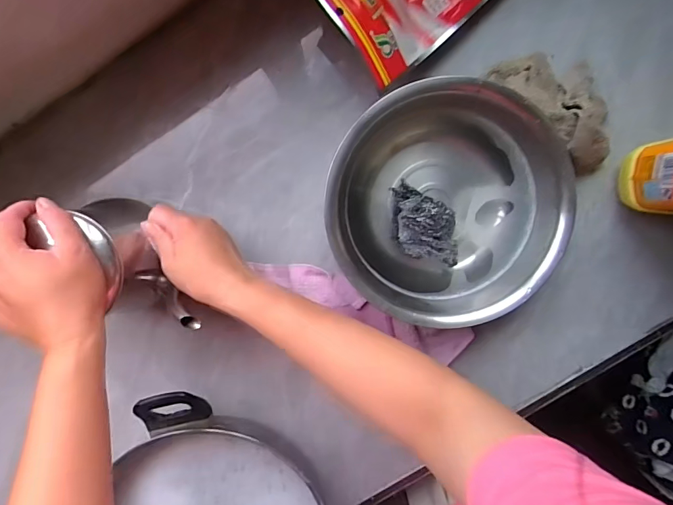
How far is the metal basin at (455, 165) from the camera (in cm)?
43.8
